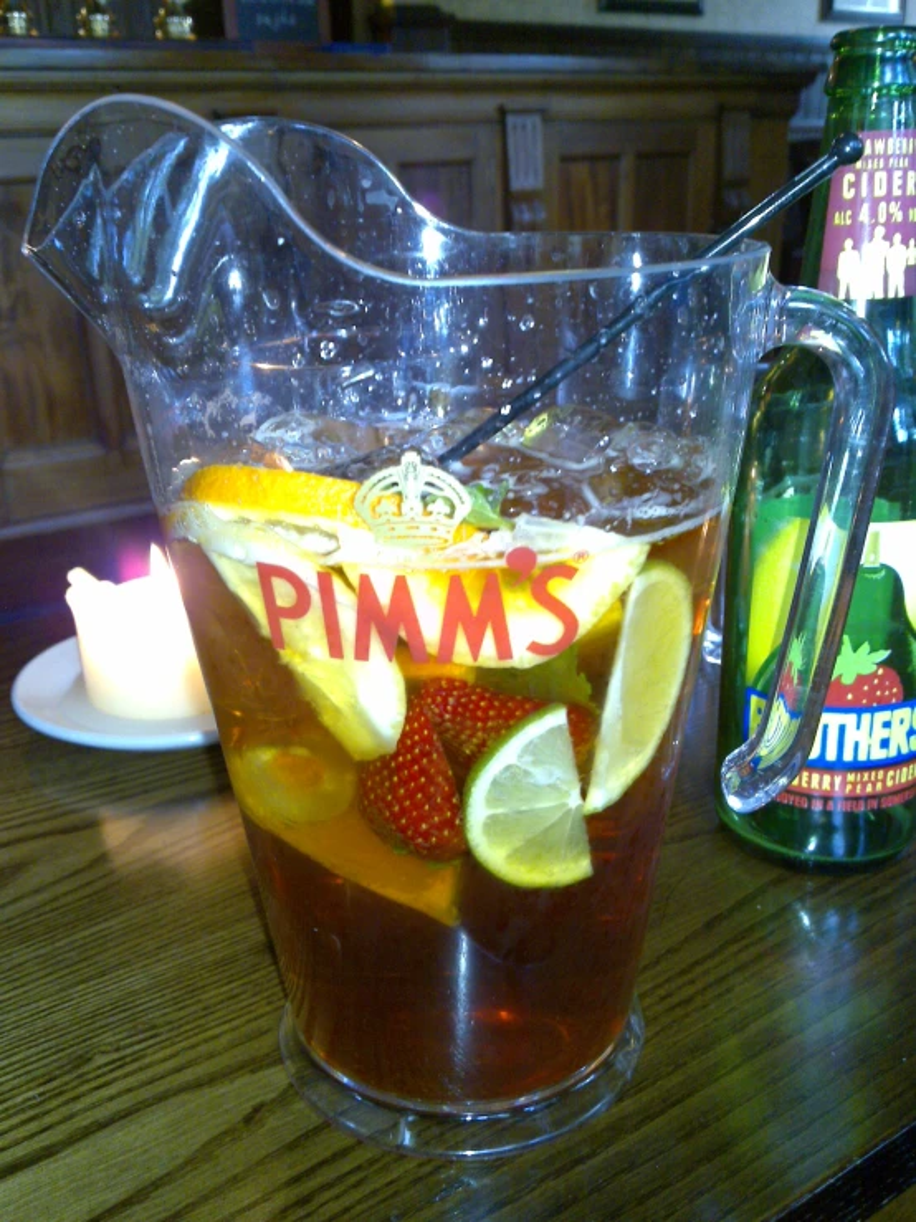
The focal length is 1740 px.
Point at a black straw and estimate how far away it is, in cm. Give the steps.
Position in the image: (647, 301)
Edge pixels: (442, 463), (858, 139)
Apparent span = sqrt((858 - 442)^2 + (463 - 139)^2) = 527 px
Actual span: about 11.9 cm
Depth = focal length * actual span / apparent span = 1740 * 11.9 / 527 = 39.3 cm
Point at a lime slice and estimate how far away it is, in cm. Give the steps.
Position in the image: (642, 680)
Edge pixels: (602, 809), (672, 564)
Apparent span = sqrt((672 - 602)^2 + (809 - 564)^2) = 255 px
Actual span: about 5.5 cm
Depth = focal length * actual span / apparent span = 1740 * 5.5 / 255 = 37.5 cm
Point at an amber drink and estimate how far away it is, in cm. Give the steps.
Position in the image: (437, 746)
Edge pixels: (442, 473), (462, 1113)
Apparent span = sqrt((462 - 442)^2 + (1113 - 473)^2) = 640 px
Actual span: about 13.8 cm
Depth = focal length * actual span / apparent span = 1740 * 13.8 / 640 = 37.5 cm
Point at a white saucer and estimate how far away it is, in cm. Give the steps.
Position in the image: (88, 723)
Edge pixels: (15, 682), (214, 741)
Apparent span = sqrt((214 - 15)^2 + (741 - 682)^2) = 208 px
Actual span: about 6.9 cm
Depth = focal length * actual span / apparent span = 1740 * 6.9 / 208 = 57.7 cm
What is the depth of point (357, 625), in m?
0.36
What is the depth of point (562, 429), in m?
0.41
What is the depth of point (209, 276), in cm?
38.3
